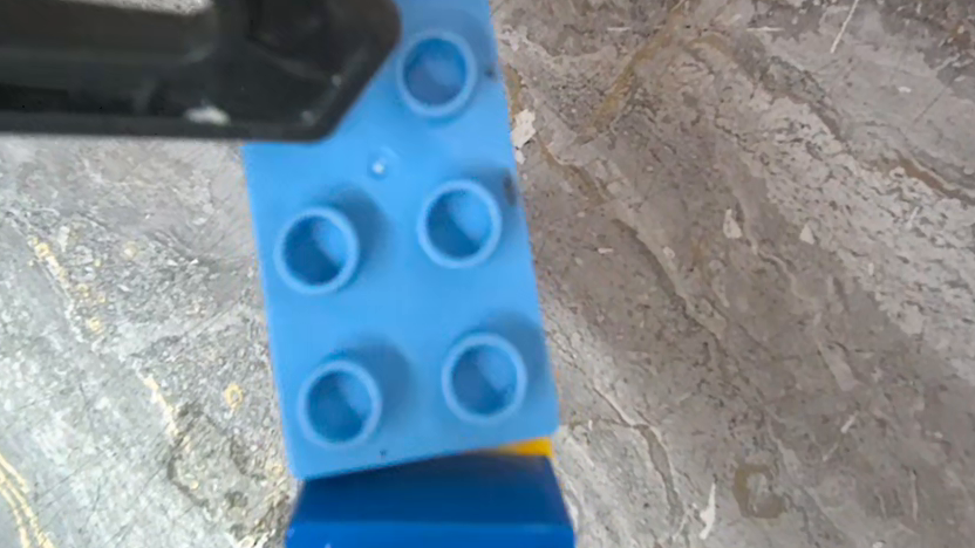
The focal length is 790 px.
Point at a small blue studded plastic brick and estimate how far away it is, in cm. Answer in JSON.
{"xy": [389, 219], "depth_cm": 9.2}
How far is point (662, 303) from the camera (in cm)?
20.6
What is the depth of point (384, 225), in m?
0.09
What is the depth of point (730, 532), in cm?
20.2
